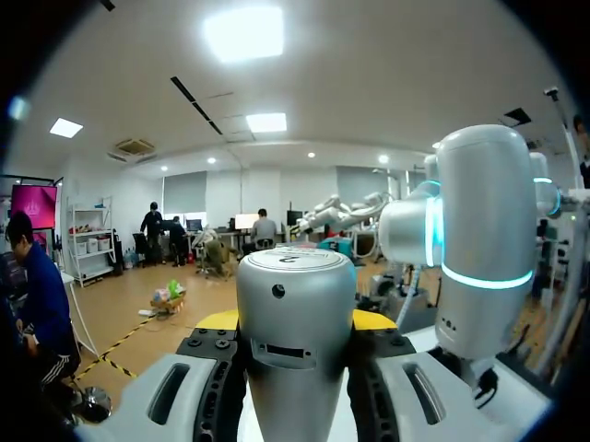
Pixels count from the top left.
Query: How far off is the spot at (253, 145) from the spot at (352, 139)? Measure in m. A rough figure will do.
Result: 2.0
Query: The spot at (282, 96) and the spot at (183, 324): which one is nearer to the camera?
Result: spot at (183, 324)
Query: Find the real distance, not the image one, between the spot at (282, 96) and the spot at (298, 199). Measure in m. A rough figure will do.
Result: 2.9
Query: So how much further back is the spot at (253, 145) than the spot at (379, 79), then? Measure in m. A rough figure will do.
Result: 1.9
Query: Depth of the spot at (352, 139) from the viewer? Measure in m. A rough figure will do.
Result: 3.5
Query: What distance is the spot at (298, 199) from the camera at? Measure in m. A rough figure will do.
Result: 4.8
Query: The spot at (322, 122): less than 1.9 m from camera?
Result: nope
